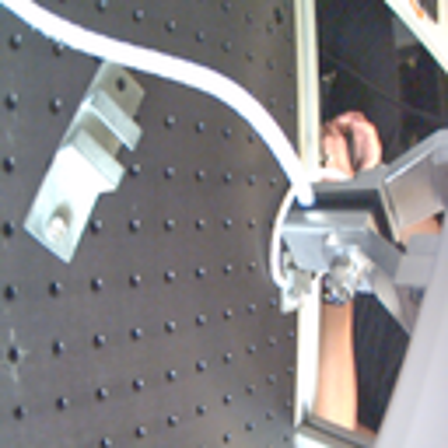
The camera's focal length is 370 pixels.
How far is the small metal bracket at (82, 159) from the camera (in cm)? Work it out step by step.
Physical span: about 3.5 cm
Opposite edges: (59, 148), (122, 179)
Apparent span = sqrt((122 - 59)^2 + (179 - 148)^2) = 70 px
Depth = focal length * physical span / apparent span = 370 * 3.5 / 70 = 18.5 cm
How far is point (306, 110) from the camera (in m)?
0.347
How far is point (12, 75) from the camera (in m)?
0.167
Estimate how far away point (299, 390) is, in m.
0.344
